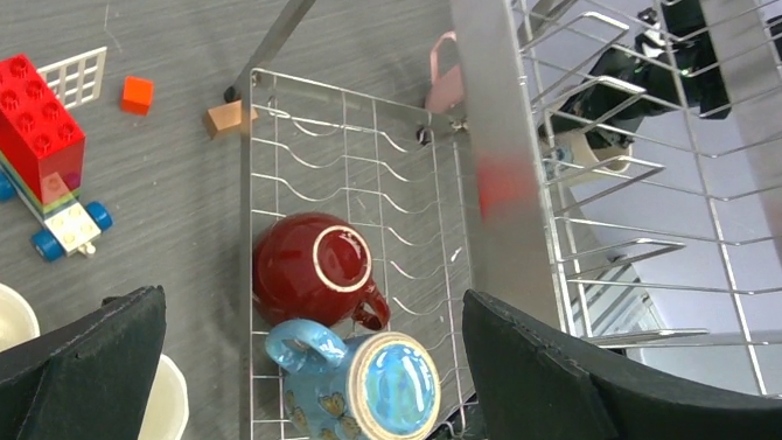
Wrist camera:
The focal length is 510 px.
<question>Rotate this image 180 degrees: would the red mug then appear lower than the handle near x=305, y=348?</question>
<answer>yes</answer>
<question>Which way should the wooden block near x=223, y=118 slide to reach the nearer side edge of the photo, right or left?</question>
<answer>left</answer>
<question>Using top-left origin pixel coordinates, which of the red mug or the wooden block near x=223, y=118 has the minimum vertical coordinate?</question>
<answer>the wooden block</answer>
